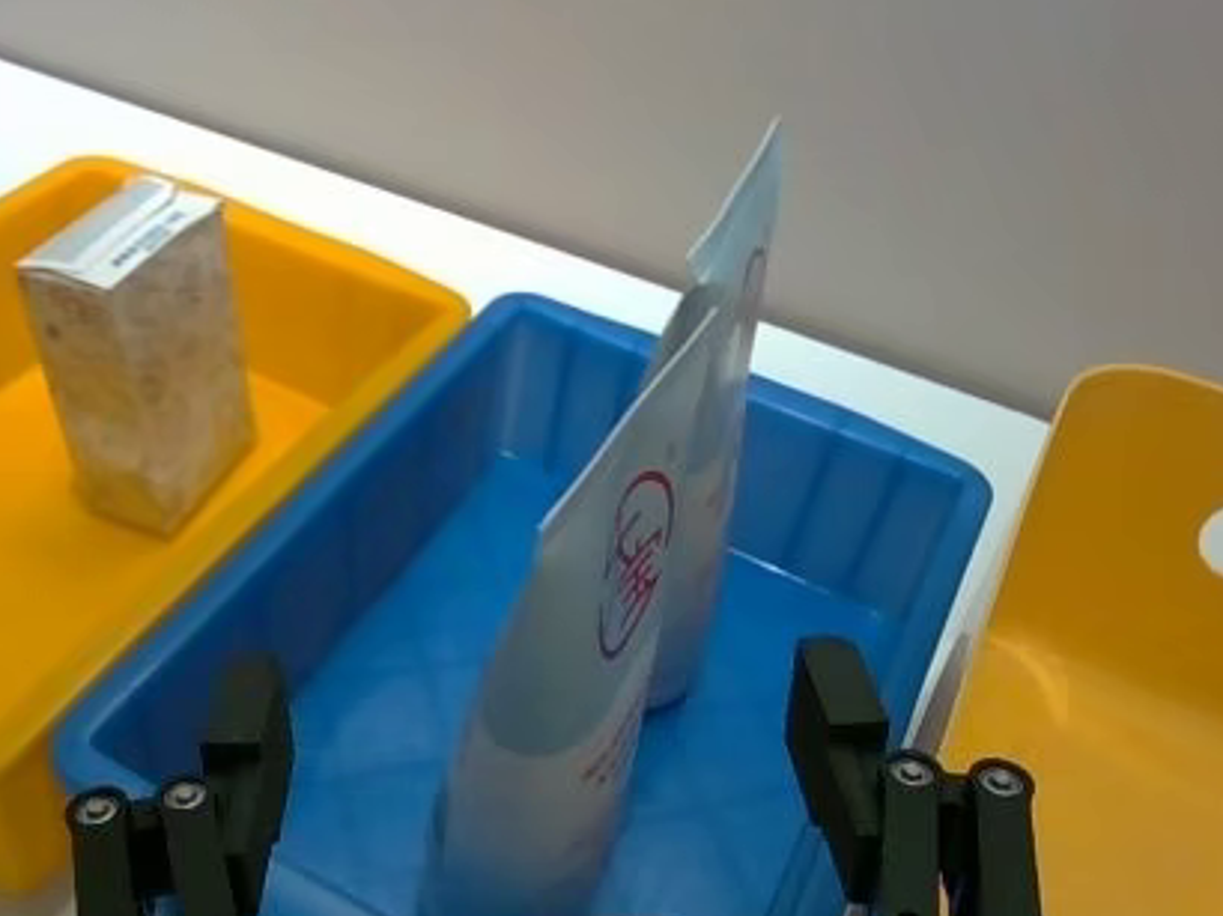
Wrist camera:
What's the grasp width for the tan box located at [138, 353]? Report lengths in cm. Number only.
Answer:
6.6
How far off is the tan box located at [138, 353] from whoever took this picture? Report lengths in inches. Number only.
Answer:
13.8
